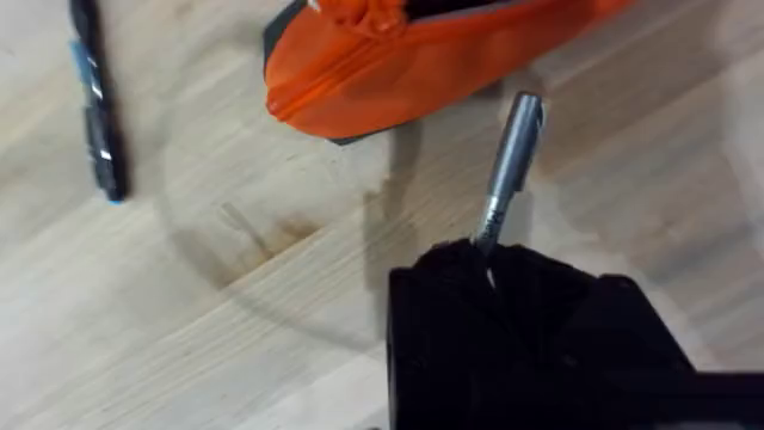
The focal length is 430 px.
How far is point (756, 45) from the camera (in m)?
0.259
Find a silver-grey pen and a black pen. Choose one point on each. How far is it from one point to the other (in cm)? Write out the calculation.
Silver-grey pen: pixel (523, 127), depth ≈ 19.1 cm
Black pen: pixel (104, 139), depth ≈ 25.1 cm
Difference across the image ≈ 22.2 cm
Depth difference = 25.1 - 19.1 = 6.0 cm
Straight-line distance = sqrt(difference across the image^2 + depth difference^2) = sqrt(22.2^2 + 6.0^2) = 23.0 cm
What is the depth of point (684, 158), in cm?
27.6
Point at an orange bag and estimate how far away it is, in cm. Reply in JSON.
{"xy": [367, 67], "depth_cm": 17.0}
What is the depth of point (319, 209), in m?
0.276
